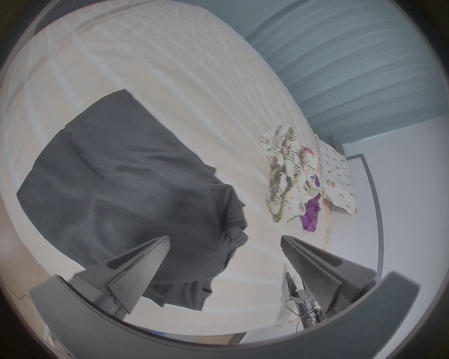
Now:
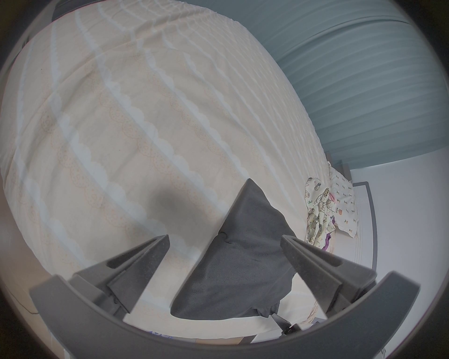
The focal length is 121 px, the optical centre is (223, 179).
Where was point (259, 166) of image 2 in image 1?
[150, 84]
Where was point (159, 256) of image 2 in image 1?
on the gripper
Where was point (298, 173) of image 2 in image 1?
[244, 112]
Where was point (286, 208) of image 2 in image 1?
[205, 136]
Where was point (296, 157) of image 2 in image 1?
[241, 98]
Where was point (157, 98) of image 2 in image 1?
out of view
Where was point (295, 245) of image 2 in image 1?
on the gripper
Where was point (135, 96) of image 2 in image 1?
out of view
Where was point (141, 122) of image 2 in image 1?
out of view
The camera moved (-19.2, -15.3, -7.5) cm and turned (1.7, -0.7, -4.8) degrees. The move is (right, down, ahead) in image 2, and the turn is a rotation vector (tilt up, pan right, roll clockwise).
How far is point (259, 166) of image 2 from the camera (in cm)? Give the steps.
In image 1: (150, 84)
Lens distortion: too large to triangulate
Depth by eye ~ 24.7 cm
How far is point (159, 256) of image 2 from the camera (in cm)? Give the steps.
In image 1: it moves with the camera, so can't triangulate
Depth by eye ~ 7.3 cm
